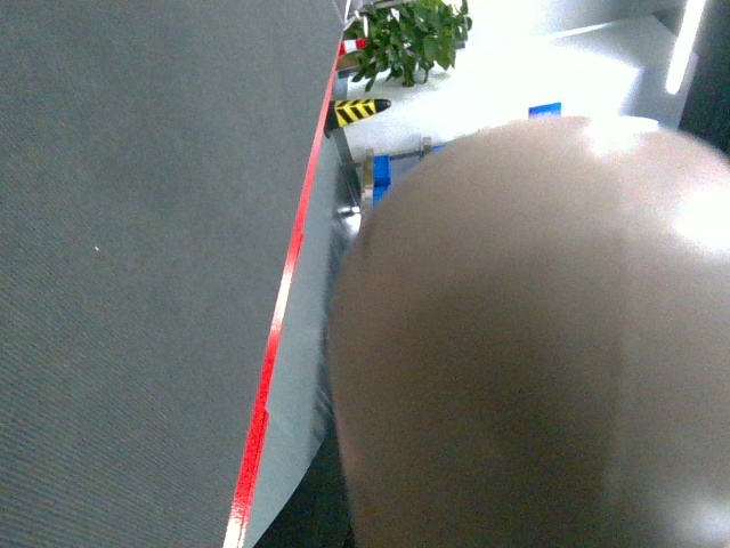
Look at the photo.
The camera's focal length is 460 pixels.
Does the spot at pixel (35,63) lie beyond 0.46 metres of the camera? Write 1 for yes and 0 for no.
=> 0
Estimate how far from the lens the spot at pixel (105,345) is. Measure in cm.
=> about 26 centimetres
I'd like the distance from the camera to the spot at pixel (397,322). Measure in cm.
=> about 7 centimetres
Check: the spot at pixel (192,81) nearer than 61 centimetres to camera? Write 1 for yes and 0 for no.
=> 1
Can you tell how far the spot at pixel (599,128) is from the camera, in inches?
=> about 3 inches
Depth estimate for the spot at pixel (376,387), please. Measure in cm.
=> about 7 centimetres
